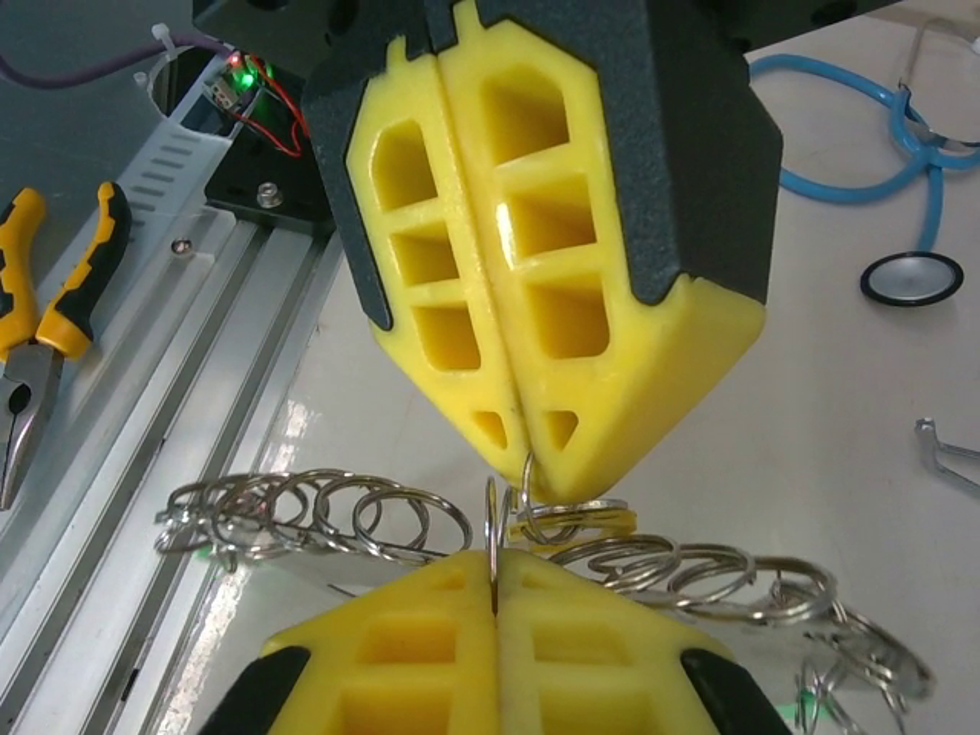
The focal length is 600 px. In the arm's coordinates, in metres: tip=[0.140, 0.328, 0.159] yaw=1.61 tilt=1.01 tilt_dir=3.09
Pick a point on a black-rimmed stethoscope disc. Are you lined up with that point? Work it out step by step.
Black-rimmed stethoscope disc: at (904, 279)
Going straight down, the gripper lands at: (437, 661)
Gap right in the image ≈ 0.246 m
Gap up in the image ≈ 0.192 m
Image right, in the arm's axes = (cos(yaw), sin(yaw)) = (cos(1.61), sin(1.61)) = (-0.039, 0.999)
Image up, in the arm's axes = (-sin(yaw), cos(yaw)) = (-0.999, -0.039)
Move = gap right × image right + gap up × image up = 0.246 × (-0.039, 0.999) + 0.192 × (-0.999, -0.039) = (-0.201, 0.238) m
Target = tip + move = (0.140, 0.328) + (-0.201, 0.238) = (-0.061, 0.566) m
Length of the move = √((-0.201)² + 0.238²) = 0.312 m
Lined up (within 0.02 m)? 0.312 ≥ 0.02, so no
